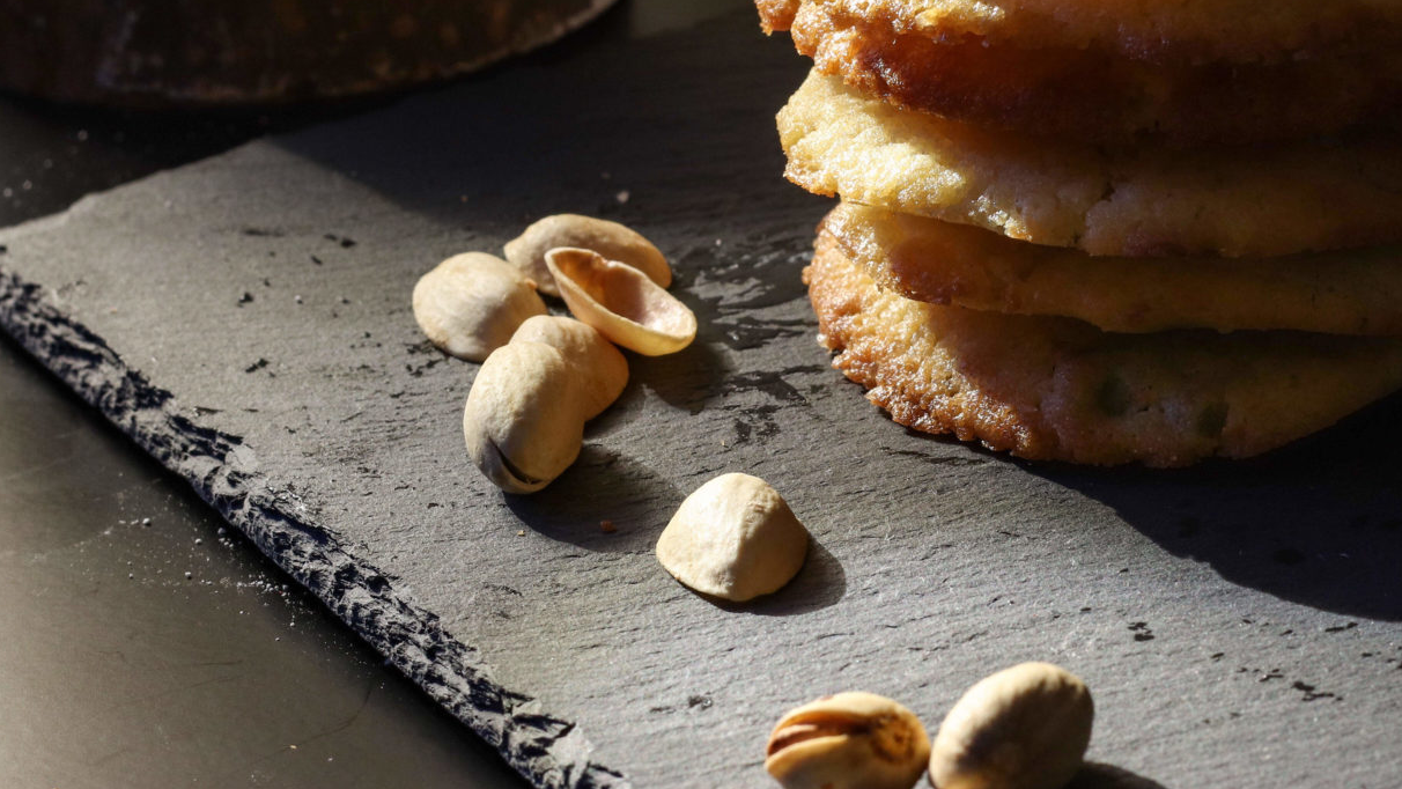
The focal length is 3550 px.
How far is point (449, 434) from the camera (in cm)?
32.7
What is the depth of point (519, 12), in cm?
40.1
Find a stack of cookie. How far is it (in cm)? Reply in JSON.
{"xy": [1204, 14], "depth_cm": 30.3}
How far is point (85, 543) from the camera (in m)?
0.32
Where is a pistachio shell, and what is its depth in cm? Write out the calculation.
Position in the image: (584, 241)
Edge pixels: (506, 245), (665, 259)
Size in the image = sqrt((665 - 506)^2 + (259 - 245)^2) = 160 px
Real size: about 1.6 cm
Depth = focal length * real size / size in the image = 3550 * 1.6 / 160 = 35.5 cm
